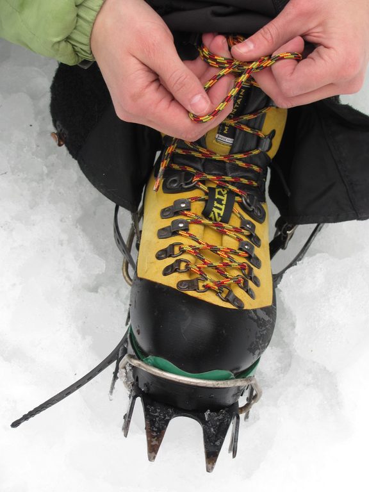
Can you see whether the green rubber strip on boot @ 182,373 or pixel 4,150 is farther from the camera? Pixel 4,150.
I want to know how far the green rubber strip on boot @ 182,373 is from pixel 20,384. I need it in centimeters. Straight line: 20.2 cm.
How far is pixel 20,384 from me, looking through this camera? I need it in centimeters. I'd estimate 79.5 cm.
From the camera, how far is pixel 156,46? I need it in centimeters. Roughly 62.4 cm from the viewpoint.
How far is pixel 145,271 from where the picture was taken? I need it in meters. It's 0.693 m away.
